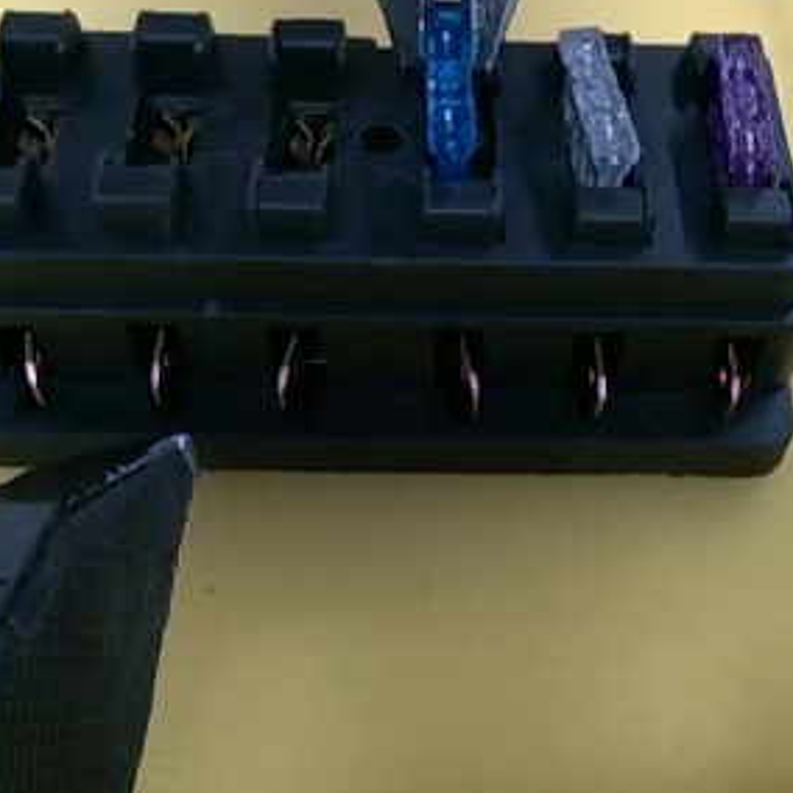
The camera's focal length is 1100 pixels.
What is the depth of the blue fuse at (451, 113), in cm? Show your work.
Real size: about 1.9 cm
Edges: (448, 0), (453, 179)
Size in the image = sqrt((453 - 448)^2 + (179 - 0)^2) = 179 px
Distance = focal length * real size / size in the image = 1100 * 1.9 / 179 = 11.7 cm
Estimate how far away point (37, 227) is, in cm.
10.9
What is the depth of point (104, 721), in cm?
7.8
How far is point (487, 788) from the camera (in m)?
0.105
